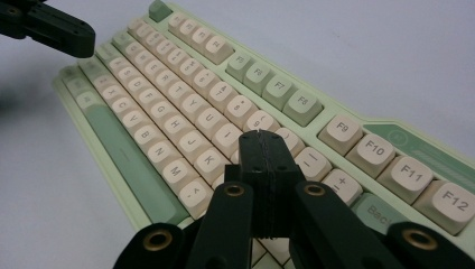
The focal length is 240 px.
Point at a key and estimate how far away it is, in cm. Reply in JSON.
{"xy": [444, 203], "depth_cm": 10.6}
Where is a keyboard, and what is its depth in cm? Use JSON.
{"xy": [174, 90], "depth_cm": 18.0}
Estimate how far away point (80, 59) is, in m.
0.22
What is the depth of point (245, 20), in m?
0.27
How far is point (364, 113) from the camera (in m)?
0.18
